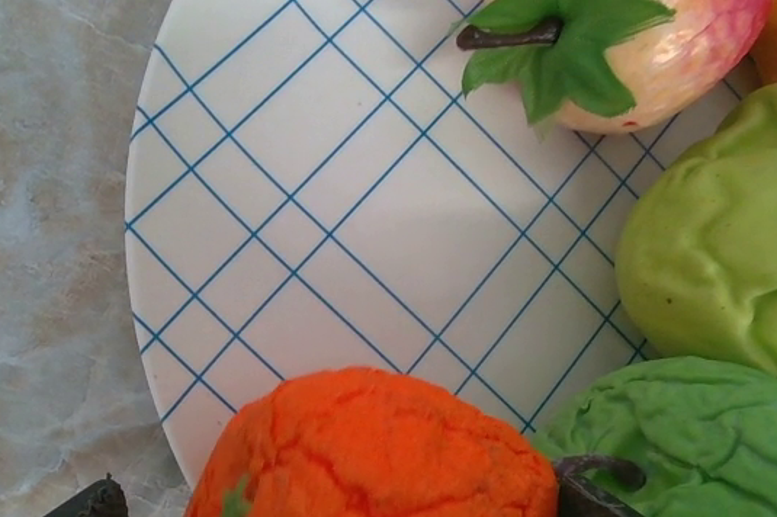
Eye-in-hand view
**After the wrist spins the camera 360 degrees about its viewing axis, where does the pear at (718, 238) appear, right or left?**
right

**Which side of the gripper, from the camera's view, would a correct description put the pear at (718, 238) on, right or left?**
right

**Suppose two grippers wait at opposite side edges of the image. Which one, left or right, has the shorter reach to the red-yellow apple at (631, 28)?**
right

